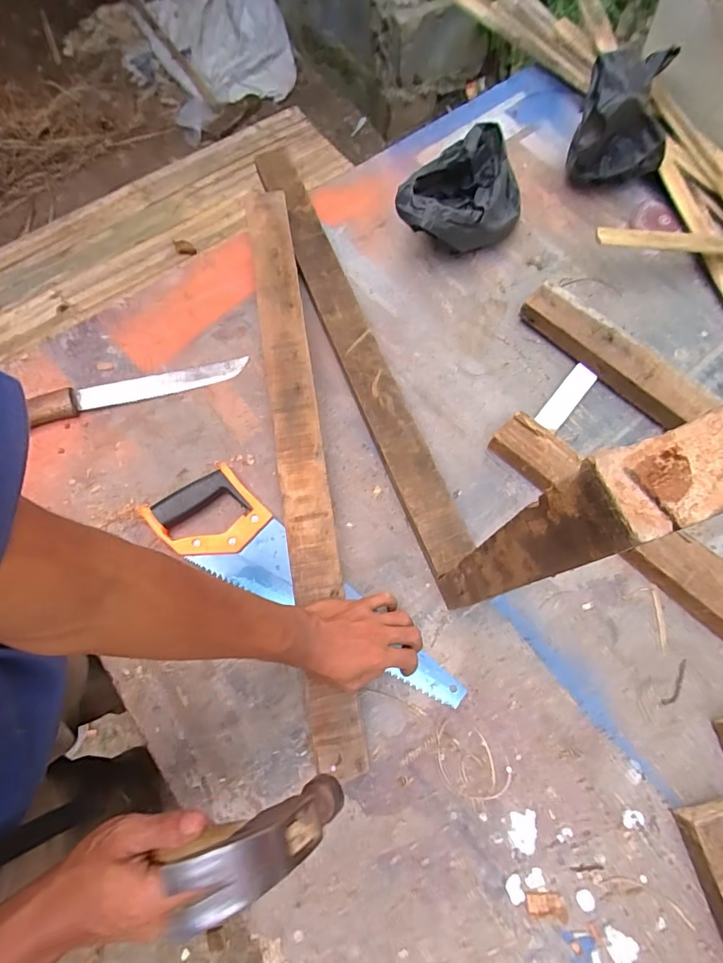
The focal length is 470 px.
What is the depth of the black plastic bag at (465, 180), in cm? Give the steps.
Endpoints: (399, 217), (503, 135)
True size ~ 20.2 cm
Size in the image = sqrt((503 - 399)**2 + (217 - 135)**2) = 132 px
Depth = focal length * true size / size in the image = 470 * 20.2 / 132 = 71.9 cm
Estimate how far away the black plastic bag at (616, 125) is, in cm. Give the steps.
Endpoints: (630, 48), (609, 184)
True size ~ 21.2 cm
Size in the image = sqrt((630 - 609)**2 + (184 - 48)**2) = 138 px
Depth = focal length * true size / size in the image = 470 * 21.2 / 138 = 72.2 cm
